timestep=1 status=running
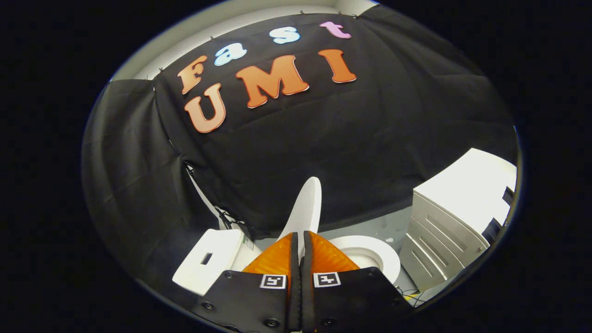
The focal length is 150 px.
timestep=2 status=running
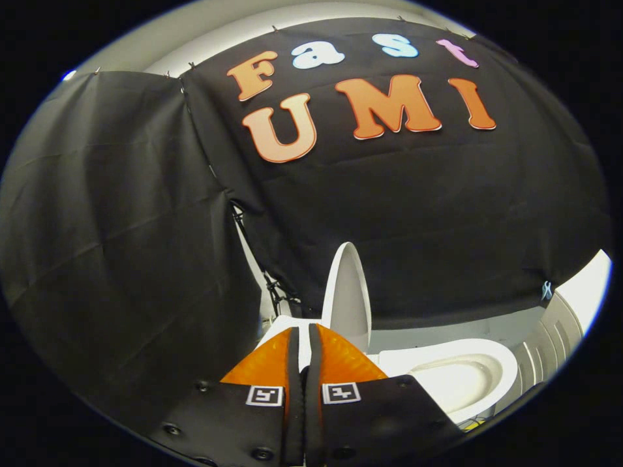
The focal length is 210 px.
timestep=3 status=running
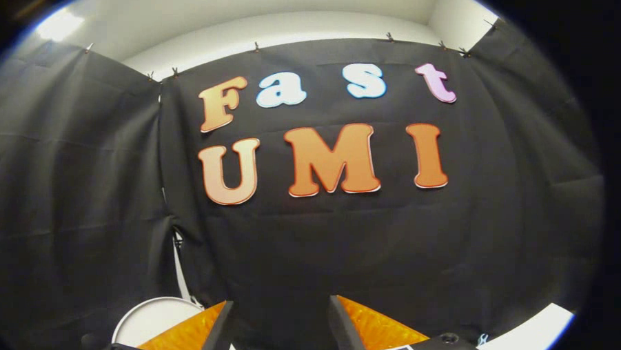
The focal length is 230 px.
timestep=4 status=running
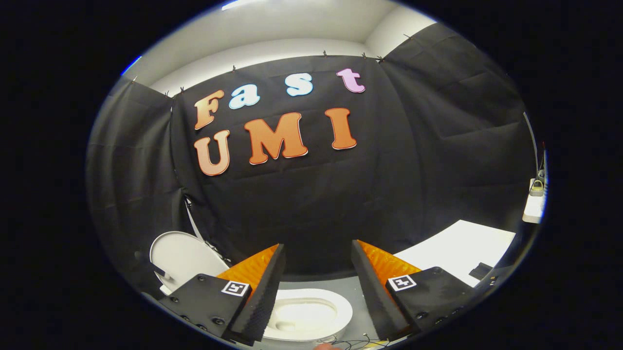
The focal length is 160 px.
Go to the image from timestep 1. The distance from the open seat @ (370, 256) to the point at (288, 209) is 85.7 cm.
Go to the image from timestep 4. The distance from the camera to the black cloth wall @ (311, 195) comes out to 102.9 cm.
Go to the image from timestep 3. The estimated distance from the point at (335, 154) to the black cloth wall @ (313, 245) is 46.6 cm.
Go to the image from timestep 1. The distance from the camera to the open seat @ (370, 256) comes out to 43.3 cm.
